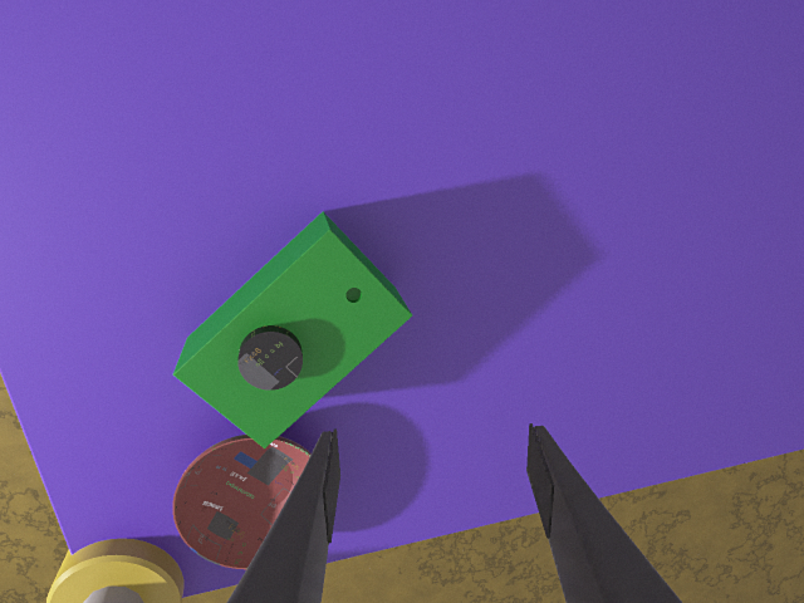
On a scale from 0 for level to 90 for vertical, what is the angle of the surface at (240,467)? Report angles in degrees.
around 0°

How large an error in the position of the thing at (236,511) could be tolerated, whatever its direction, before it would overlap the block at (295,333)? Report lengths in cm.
around 0.8 cm

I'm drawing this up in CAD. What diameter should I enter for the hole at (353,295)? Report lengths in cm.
around 0.9 cm

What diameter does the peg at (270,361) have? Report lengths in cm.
around 3.6 cm

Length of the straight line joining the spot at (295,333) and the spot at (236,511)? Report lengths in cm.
around 17.4 cm

